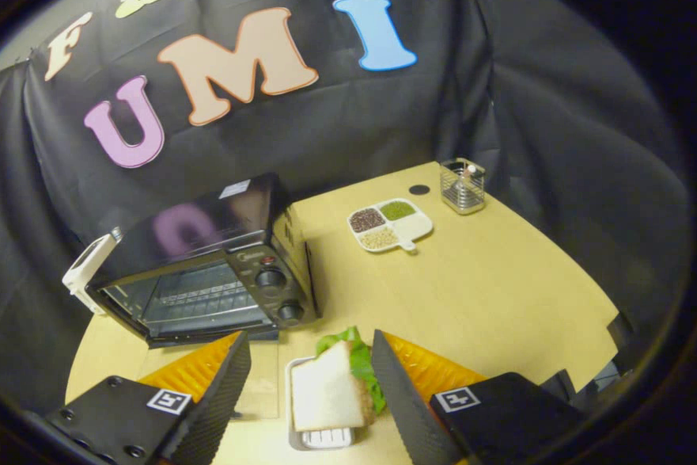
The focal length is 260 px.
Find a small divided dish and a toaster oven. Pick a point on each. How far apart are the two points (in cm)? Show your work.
Small divided dish: pixel (386, 226), depth ≈ 50.0 cm
Toaster oven: pixel (196, 276), depth ≈ 48.2 cm
Gap in the image plane ≈ 39.9 cm
Depth gap = 50.0 - 48.2 = 1.8 cm
Straight-line distance = sqrt(gap in the image plane^2 + depth gap^2) = sqrt(39.9^2 + 1.8^2) = 39.9 cm
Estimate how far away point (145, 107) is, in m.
0.53
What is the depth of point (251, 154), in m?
0.67
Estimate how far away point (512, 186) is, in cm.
74.0
